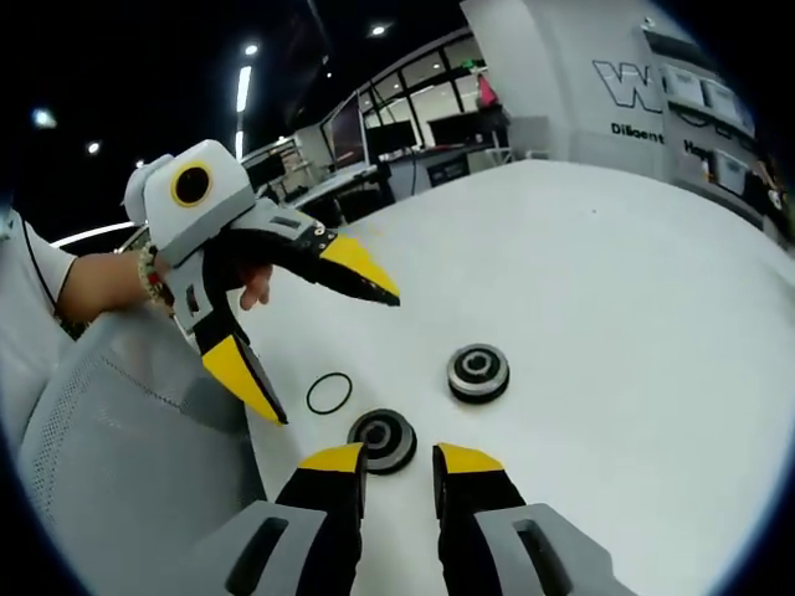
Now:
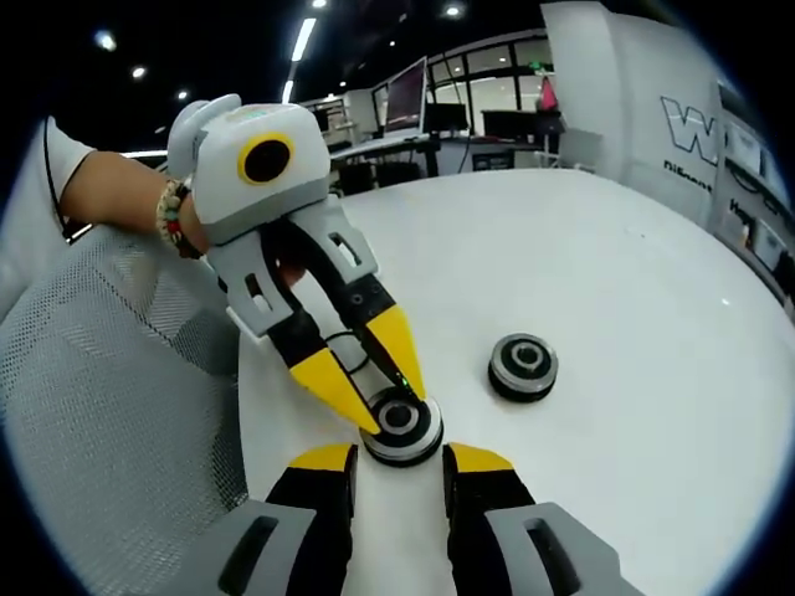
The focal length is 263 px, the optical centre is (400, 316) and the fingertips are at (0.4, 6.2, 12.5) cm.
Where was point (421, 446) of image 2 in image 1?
[398, 455]
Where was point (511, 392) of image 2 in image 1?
[469, 397]
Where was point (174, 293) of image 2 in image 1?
[171, 362]
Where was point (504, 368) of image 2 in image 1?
[458, 378]
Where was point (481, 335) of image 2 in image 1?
[440, 352]
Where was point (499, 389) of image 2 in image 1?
[459, 395]
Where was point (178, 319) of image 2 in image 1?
[180, 386]
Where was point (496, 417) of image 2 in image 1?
[459, 420]
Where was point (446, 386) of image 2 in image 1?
[412, 401]
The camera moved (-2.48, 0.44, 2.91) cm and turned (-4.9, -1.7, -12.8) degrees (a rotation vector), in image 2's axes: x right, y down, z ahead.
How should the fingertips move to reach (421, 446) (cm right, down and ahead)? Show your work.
Same point in image 1: (398, 455)
Lens distortion: too large to triangulate
Depth by eye ≈ 10.9 cm
Right of the camera ≈ 1.0 cm
Down from the camera ≈ 5.9 cm
Offset = (right, down, depth) - fingertips = (1.0, 5.9, 10.9) - (0.4, 6.2, 12.5) = (0.6, -0.3, -1.6) cm
Would the fingertips close on that exact spot? yes
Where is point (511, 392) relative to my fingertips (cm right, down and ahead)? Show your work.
Same point in image 1: (469, 397)
Lens distortion: too large to triangulate
Depth by eye ≈ 13.1 cm
Right of the camera ≈ 6.1 cm
Down from the camera ≈ 4.2 cm
Offset = (right, down, depth) - fingertips = (6.1, 4.2, 13.1) - (0.4, 6.2, 12.5) = (5.7, -2.0, 0.6) cm
Would the fingertips close on that exact spot? no
